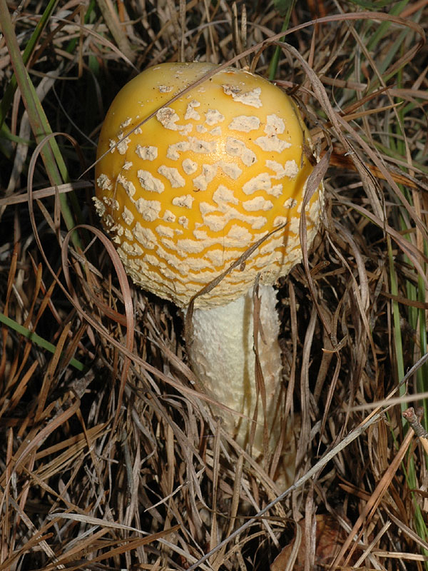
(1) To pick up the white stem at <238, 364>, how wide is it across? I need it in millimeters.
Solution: Approximately 29 millimeters.
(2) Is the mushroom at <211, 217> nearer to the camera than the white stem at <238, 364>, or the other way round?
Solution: The mushroom, it seems.
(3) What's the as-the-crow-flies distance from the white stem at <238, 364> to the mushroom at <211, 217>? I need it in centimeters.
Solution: About 6.8 centimeters, straight-line.
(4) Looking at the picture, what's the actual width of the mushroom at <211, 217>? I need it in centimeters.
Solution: I'd say 5.8 centimeters.
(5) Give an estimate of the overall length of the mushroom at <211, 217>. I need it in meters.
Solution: 0.108 meters.
